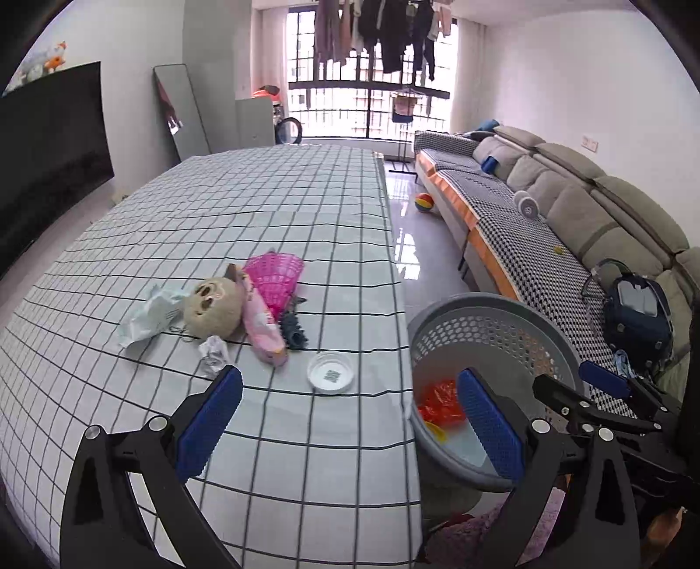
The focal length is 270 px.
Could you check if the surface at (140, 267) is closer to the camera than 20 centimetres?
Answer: No
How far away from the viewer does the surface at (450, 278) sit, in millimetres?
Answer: Estimated at 1557 millimetres.
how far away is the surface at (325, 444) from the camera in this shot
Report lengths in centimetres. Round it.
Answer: 18 centimetres.
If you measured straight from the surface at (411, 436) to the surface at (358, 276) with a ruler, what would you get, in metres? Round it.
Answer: Estimated: 0.21 metres.
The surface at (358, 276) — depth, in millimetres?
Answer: Around 333 millimetres.
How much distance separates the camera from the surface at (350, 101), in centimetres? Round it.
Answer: I'd say 314 centimetres.
